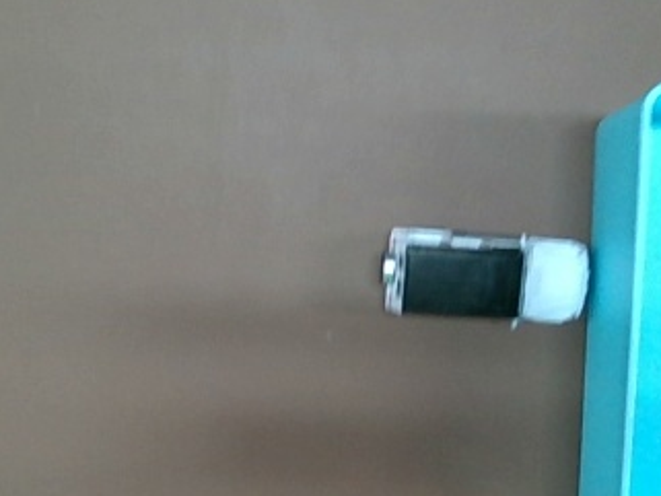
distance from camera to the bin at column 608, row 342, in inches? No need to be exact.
about 18 inches
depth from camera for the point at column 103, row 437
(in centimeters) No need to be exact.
about 53 centimeters
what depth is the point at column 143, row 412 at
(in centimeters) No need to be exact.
about 53 centimeters
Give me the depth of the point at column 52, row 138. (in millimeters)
about 511 millimeters
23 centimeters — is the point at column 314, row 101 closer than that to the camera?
no
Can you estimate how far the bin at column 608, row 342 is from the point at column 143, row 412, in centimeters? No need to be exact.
about 30 centimeters
